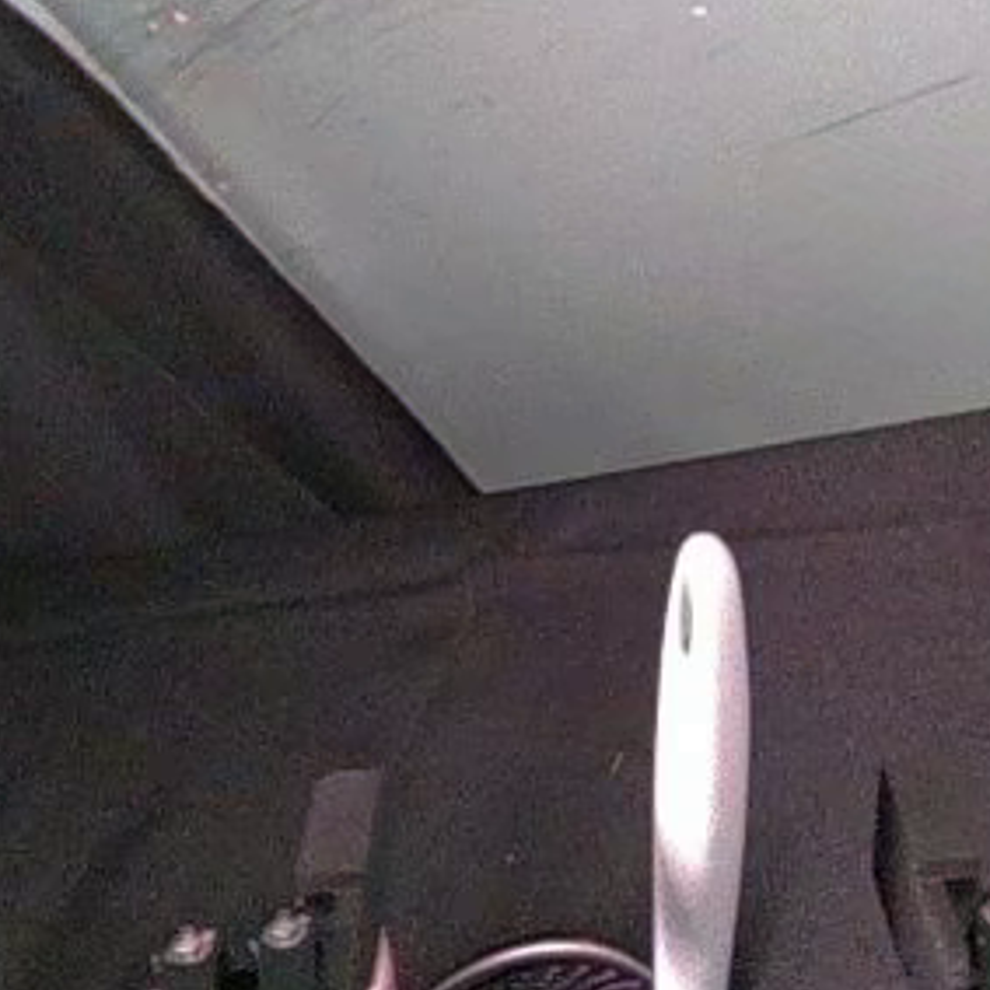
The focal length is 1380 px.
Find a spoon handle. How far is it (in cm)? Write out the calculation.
Pixel: (697, 757)
Opposite edges: (652, 815), (746, 815)
Apparent size = 746 - 652 = 94 px
Physical size ≈ 1.2 cm
Distance from the camera = focal length * physical size / apparent size = 1380 * 1.2 / 94 = 17.6 cm
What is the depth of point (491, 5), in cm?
78.5
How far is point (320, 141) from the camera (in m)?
0.922
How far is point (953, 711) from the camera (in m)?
0.350
